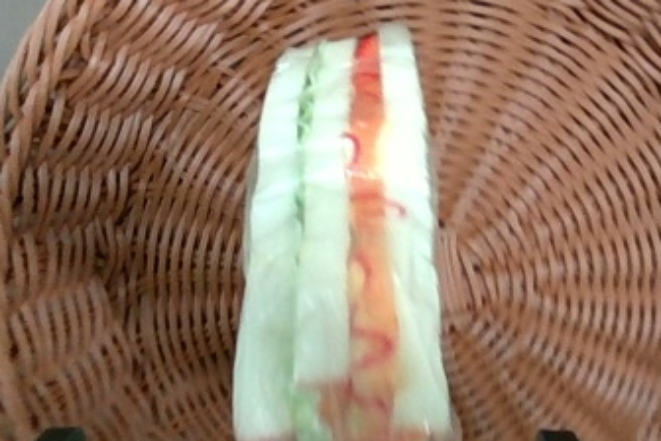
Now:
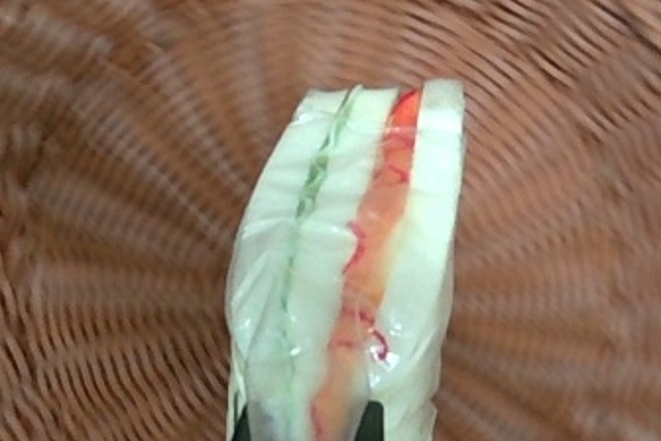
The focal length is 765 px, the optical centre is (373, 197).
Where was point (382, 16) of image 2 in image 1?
[439, 6]
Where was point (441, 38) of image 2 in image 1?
[499, 17]
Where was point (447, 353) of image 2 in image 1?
[554, 318]
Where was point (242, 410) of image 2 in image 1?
on the gripper
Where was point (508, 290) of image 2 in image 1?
[602, 247]
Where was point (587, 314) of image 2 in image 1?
out of view
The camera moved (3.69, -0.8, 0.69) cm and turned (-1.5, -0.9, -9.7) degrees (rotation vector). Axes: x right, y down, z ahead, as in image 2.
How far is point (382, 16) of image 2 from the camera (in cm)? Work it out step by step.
In image 1: (439, 6)
Lens distortion: small
Without the rotation = (439, 6) rotated by (1.5, 0.9, 9.7) degrees = (485, -1)
Shift in x = 485 - 382 = 103 px
Pixels from centre = 485 - 373 = 112 px
Depth = (focal length × move right - pixels from centre × move ahead) / shift = (765 × 3.69 - 112 × 0.69) / 103 = (2822.85 - 77.28) / 103 = 2745.57 / 103 = 26.7 cm
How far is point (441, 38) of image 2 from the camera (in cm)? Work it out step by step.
In image 1: (499, 17)
Lens distortion: small
Without the rotation = (499, 17) rotated by (1.5, 0.9, 9.7) degrees = (543, 20)
Shift in x = 543 - 441 = 102 px
Pixels from centre = 543 - 373 = 170 px
Depth = (focal length × move right - pixels from centre × move ahead) / shift = (765 × 3.69 - 170 × 0.69) / 102 = (2822.85 - 117.3) / 102 = 2705.55 / 102 = 26.5 cm
